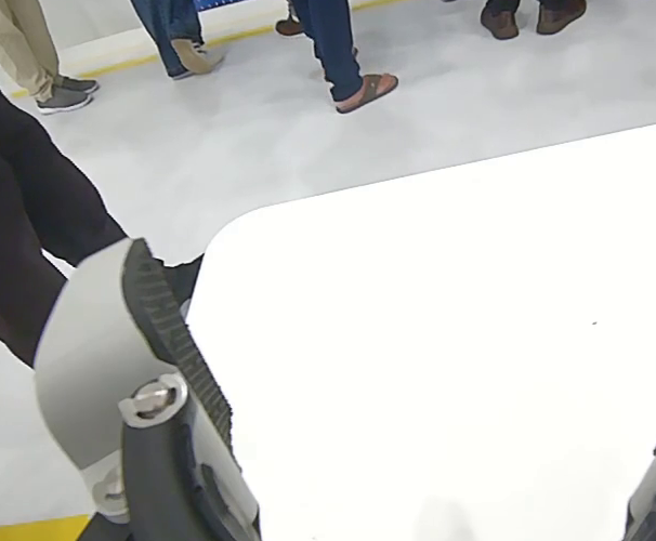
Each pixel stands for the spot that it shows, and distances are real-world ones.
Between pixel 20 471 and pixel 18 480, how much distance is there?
2.3 cm

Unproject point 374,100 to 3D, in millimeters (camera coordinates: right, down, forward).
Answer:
(169, -635, 1923)

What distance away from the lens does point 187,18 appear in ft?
8.27

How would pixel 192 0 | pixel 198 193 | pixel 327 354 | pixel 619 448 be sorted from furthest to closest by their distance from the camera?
pixel 192 0
pixel 198 193
pixel 327 354
pixel 619 448

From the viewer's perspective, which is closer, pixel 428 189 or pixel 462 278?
pixel 462 278

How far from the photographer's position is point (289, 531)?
286 millimetres

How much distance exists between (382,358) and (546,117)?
4.885ft

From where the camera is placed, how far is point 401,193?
44.8 centimetres

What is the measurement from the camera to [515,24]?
2.01 meters

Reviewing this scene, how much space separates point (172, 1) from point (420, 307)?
2542mm

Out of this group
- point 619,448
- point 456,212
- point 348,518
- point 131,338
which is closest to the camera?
point 131,338

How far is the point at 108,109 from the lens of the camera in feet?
8.39

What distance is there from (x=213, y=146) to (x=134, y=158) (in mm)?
341

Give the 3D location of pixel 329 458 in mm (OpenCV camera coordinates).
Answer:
(1, 110, 307)

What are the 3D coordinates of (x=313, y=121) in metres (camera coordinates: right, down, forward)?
(-0.052, -0.549, 1.946)

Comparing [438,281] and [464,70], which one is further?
[464,70]

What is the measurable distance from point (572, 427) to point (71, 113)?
287.0 centimetres

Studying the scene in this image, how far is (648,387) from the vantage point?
265 millimetres

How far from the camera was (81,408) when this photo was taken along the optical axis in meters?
0.10

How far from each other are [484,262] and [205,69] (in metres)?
2.46

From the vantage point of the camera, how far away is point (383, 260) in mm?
401

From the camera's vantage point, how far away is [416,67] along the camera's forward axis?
6.562ft

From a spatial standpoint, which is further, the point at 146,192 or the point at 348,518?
the point at 146,192
